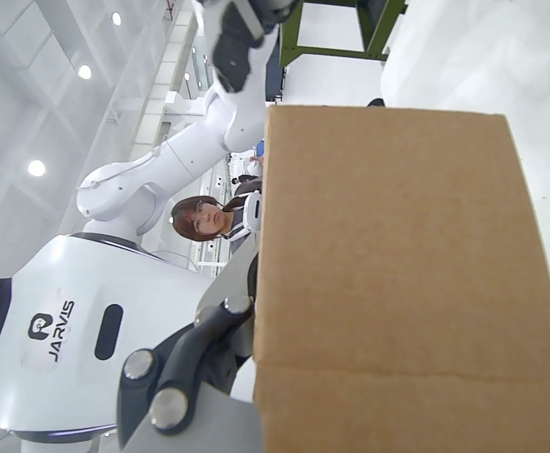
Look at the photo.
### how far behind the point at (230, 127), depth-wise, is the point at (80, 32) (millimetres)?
3260 mm

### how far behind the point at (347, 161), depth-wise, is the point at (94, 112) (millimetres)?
4311 mm

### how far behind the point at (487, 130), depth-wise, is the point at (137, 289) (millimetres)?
296 mm

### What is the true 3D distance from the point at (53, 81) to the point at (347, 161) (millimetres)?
5352 mm

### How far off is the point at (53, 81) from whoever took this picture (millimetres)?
3663 mm

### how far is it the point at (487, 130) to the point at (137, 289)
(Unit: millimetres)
414 mm

